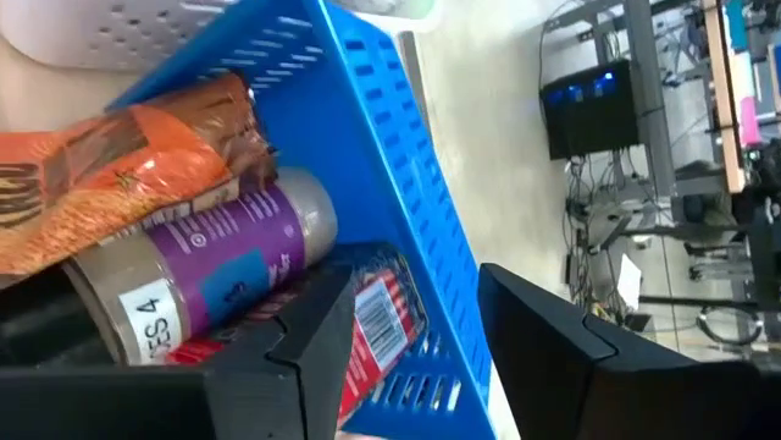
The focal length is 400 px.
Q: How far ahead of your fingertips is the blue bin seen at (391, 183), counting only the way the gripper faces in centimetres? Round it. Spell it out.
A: One centimetre.
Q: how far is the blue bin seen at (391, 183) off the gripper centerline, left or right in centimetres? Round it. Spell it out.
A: Left by one centimetre.
